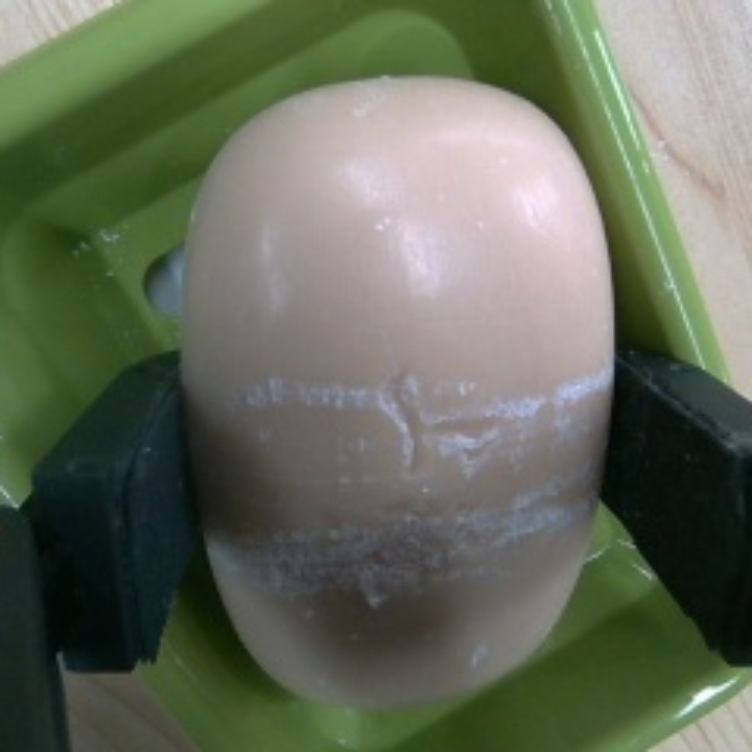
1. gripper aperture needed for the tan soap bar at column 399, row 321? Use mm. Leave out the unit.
51
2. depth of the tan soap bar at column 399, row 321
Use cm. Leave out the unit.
7.2
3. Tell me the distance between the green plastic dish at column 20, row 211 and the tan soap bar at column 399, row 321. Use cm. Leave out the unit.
5.7
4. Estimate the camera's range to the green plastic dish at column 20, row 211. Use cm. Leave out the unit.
9.3
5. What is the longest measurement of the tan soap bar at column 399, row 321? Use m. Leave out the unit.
0.076
